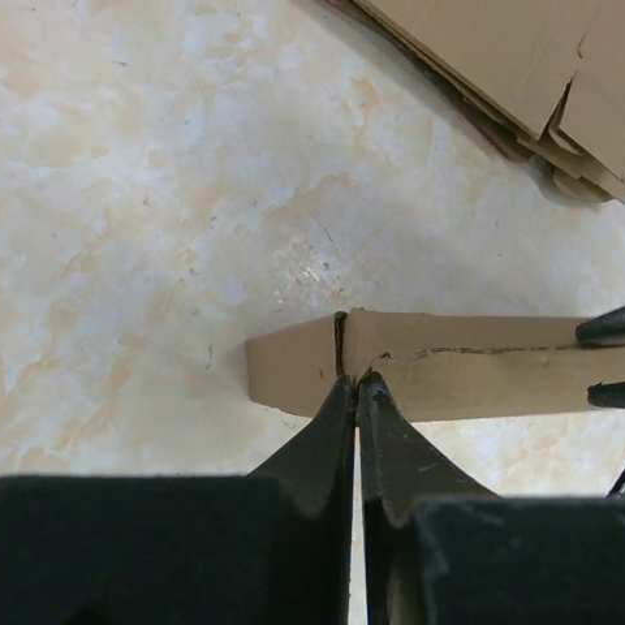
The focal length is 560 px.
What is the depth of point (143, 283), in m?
0.260
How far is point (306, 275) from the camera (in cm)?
29.0
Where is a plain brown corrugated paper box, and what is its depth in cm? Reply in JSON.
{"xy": [468, 367], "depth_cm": 15.9}
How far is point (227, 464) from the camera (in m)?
0.266
